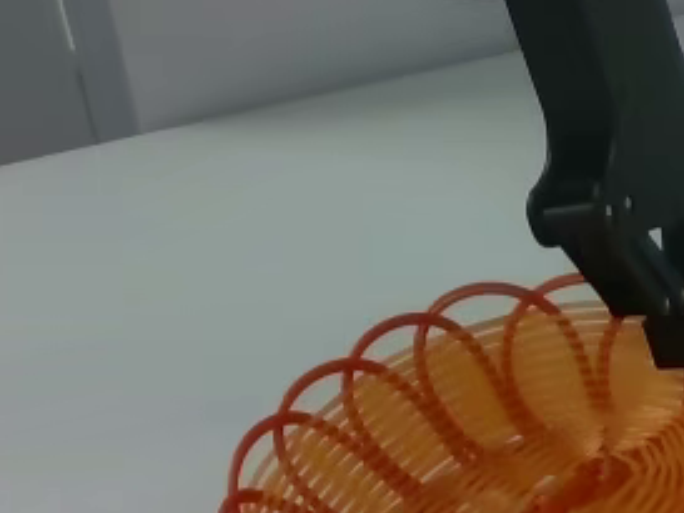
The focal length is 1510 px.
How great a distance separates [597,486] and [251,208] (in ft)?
1.089

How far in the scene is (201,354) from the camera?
1.933 feet

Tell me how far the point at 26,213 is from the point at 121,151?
0.086m

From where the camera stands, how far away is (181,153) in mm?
814

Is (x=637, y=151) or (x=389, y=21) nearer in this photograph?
(x=637, y=151)

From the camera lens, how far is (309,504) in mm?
441

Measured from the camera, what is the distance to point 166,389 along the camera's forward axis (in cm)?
56.8

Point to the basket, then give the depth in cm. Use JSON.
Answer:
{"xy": [517, 501], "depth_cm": 44.5}

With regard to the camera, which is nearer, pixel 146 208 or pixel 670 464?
pixel 670 464

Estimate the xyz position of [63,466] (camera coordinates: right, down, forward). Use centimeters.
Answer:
(-9.4, 7.2, 52.7)

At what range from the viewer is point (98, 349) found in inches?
23.96

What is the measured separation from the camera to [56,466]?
528 mm

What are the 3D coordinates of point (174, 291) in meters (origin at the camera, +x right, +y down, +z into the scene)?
(-0.071, 0.015, 0.649)

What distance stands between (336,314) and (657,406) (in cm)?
18.0

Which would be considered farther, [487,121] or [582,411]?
[487,121]

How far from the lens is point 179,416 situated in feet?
1.796

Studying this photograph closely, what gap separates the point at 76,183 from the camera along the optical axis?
0.793 m

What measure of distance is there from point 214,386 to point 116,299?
0.103 metres
